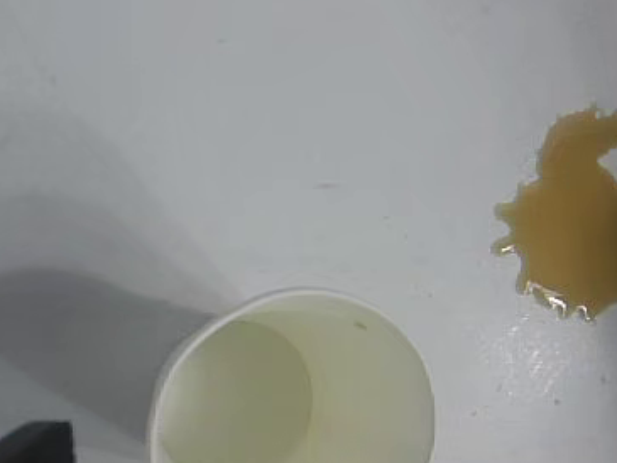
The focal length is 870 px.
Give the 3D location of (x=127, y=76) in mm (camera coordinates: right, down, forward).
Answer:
(-53, -46, 269)

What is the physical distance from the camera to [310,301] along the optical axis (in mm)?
226

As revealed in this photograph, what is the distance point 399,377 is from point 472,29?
0.136 meters

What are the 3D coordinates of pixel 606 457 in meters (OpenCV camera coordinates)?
(0.110, 0.083, 0.312)

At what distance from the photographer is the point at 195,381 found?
0.873 ft

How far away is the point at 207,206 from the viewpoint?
27.3 cm

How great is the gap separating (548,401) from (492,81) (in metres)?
0.116

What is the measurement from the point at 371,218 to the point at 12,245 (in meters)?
0.109

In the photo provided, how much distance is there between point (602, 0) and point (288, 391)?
0.614 ft

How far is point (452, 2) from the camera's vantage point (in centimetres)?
30.6

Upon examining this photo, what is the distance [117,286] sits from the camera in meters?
0.263

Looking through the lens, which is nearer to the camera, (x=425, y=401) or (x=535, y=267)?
(x=425, y=401)

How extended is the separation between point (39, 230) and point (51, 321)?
0.086 feet

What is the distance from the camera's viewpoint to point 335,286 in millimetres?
284

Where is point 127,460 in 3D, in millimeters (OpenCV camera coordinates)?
(-53, 67, 260)

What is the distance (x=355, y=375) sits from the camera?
255mm

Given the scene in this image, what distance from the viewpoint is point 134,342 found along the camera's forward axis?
0.263 meters

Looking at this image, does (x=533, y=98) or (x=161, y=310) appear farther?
(x=533, y=98)

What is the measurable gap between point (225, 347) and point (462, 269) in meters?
0.087

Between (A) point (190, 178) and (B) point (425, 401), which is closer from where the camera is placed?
(B) point (425, 401)

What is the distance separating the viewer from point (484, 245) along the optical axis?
30.2 cm
